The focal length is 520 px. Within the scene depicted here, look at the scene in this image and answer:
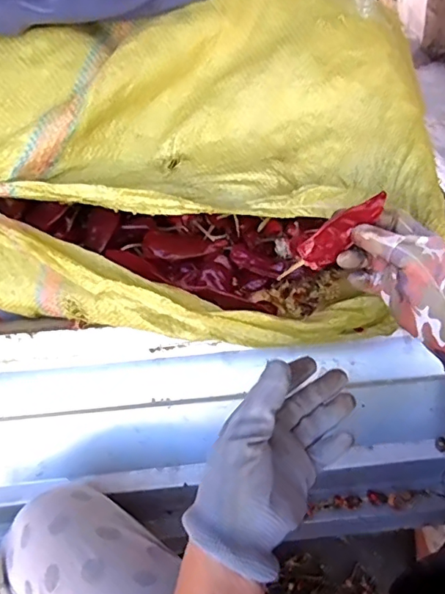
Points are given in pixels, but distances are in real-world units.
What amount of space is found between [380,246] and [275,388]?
6.28 inches

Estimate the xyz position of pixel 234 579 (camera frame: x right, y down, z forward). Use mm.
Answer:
(8, 169, 310)

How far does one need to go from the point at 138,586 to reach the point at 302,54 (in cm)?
53.2

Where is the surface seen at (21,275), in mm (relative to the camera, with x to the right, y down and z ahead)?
(-196, -21, 557)

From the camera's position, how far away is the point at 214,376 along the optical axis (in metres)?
0.582

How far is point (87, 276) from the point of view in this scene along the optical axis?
476 mm

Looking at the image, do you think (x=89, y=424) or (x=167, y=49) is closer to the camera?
(x=167, y=49)

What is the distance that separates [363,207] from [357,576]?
75.1cm

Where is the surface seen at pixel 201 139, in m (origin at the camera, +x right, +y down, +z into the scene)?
(-0.019, -0.164, 0.560)

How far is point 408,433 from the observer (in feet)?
2.028

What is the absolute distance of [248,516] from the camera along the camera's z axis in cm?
31.9

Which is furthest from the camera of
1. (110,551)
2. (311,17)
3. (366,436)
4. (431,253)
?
(366,436)

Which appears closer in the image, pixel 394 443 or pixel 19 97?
pixel 19 97

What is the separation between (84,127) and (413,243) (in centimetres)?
33.3

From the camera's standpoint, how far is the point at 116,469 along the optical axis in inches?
25.29

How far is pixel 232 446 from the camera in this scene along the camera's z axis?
335mm

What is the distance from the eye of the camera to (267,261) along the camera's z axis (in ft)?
1.785

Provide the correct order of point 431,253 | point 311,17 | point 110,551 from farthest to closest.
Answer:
1. point 311,17
2. point 110,551
3. point 431,253

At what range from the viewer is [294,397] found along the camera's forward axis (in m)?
0.402

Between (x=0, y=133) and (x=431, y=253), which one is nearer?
(x=431, y=253)

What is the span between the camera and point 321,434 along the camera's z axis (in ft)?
1.297

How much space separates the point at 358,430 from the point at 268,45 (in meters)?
0.445

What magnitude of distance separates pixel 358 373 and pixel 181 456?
0.232 metres
